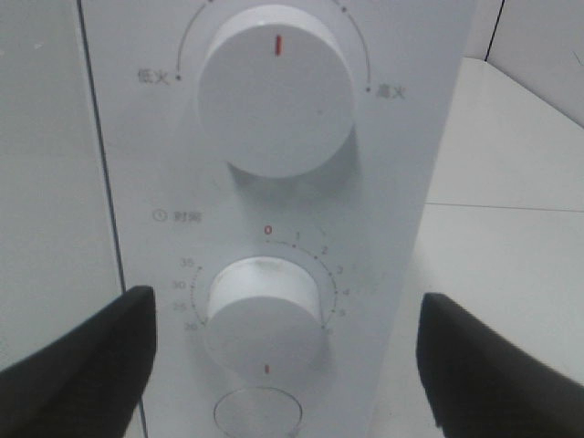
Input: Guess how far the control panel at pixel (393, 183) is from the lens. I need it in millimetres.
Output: 131
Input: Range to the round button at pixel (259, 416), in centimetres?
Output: 18.1
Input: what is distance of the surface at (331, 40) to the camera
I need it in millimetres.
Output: 101
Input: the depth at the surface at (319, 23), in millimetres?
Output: 105
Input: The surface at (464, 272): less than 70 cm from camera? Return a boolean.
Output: true
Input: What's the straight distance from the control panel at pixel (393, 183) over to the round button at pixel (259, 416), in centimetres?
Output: 11.1
